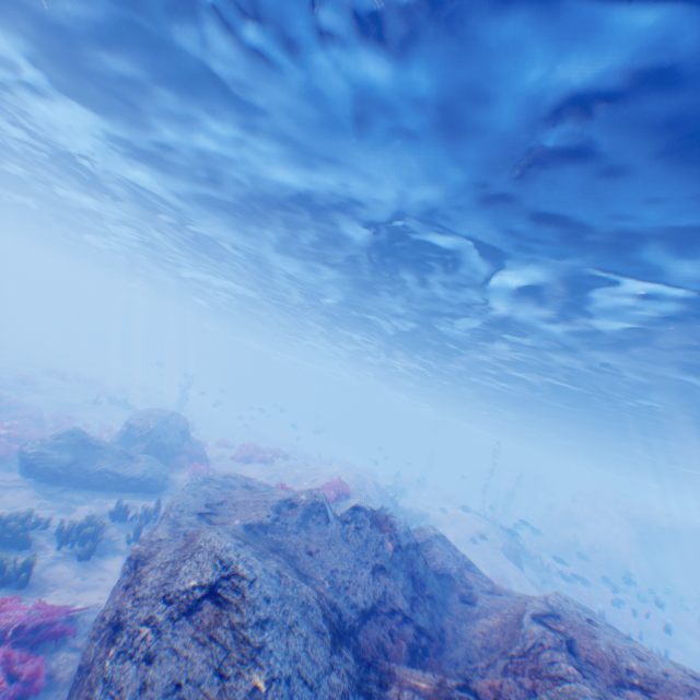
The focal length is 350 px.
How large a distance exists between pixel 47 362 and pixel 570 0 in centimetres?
4629

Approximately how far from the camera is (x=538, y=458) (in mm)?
66688

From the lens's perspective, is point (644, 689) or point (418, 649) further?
point (418, 649)

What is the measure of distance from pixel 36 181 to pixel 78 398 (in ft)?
51.0

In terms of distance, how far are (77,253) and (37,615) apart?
5204 centimetres

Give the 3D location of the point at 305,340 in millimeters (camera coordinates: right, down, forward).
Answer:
(-5260, -1104, 41562)

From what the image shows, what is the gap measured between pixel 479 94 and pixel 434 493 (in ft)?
130

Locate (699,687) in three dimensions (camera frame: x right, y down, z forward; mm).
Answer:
(4766, 4602, 4773)

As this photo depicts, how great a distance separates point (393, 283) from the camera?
1681 centimetres

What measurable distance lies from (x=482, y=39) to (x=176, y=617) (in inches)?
398

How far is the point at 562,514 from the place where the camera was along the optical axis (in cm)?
3509

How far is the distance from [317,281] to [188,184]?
8.08 m

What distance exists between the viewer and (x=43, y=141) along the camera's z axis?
16.8 m

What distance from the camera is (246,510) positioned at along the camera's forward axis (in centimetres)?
802

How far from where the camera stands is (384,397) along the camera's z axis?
68938 mm

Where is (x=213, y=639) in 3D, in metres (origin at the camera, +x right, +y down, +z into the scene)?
(-1.75, 3.71, 4.49)

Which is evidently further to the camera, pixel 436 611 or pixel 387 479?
pixel 387 479

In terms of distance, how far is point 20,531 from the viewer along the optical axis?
9258 mm

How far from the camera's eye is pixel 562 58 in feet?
19.1

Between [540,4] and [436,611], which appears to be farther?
[436,611]

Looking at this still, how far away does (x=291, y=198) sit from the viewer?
13102 millimetres

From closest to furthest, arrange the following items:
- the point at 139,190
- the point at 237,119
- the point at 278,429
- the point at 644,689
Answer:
the point at 644,689 → the point at 237,119 → the point at 139,190 → the point at 278,429

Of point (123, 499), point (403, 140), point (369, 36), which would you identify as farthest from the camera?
point (123, 499)
